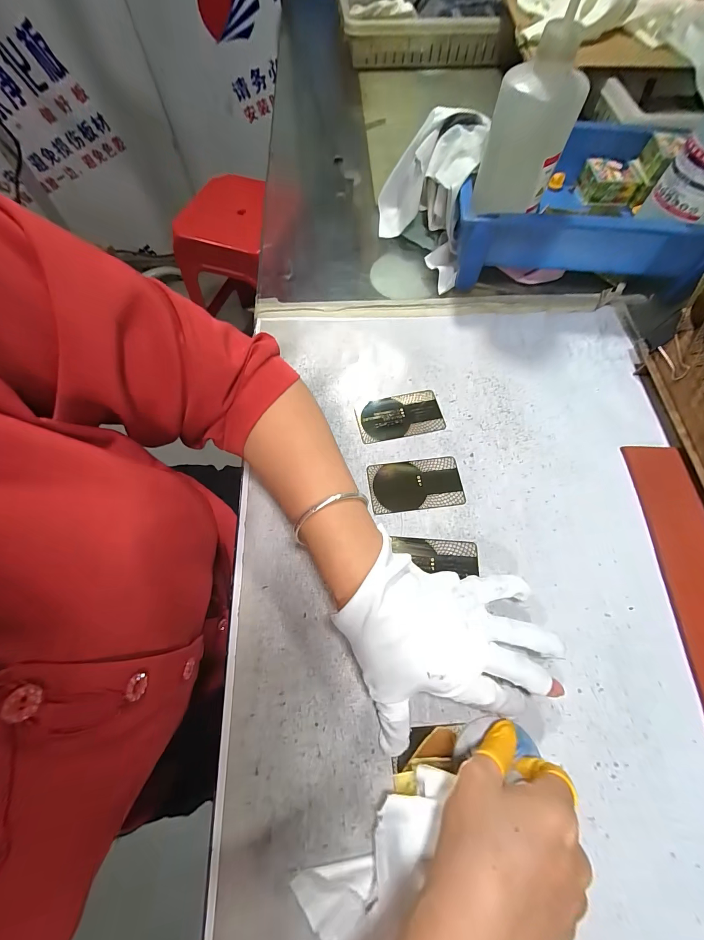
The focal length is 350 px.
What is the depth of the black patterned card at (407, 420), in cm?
35.4
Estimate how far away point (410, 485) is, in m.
0.320
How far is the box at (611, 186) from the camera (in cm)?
44.0
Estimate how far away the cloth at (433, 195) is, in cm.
41.1
